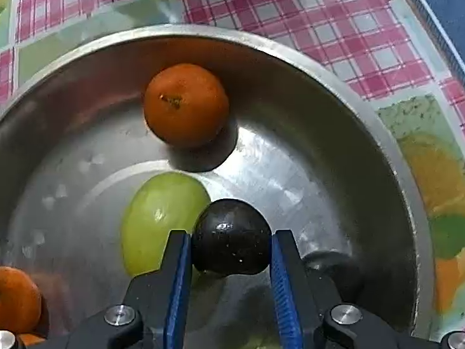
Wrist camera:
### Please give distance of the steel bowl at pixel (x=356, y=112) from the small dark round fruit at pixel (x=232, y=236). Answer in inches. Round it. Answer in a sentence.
Between the steel bowl at pixel (x=356, y=112) and the small dark round fruit at pixel (x=232, y=236), the distance is 3 inches.

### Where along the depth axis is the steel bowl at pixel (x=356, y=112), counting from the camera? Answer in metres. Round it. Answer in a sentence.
In this image, the depth of the steel bowl at pixel (x=356, y=112) is roughly 0.16 metres.

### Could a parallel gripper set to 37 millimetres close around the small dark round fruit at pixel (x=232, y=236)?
yep

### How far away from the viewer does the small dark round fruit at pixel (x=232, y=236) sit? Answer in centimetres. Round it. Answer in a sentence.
The range from the camera to the small dark round fruit at pixel (x=232, y=236) is 12 centimetres.

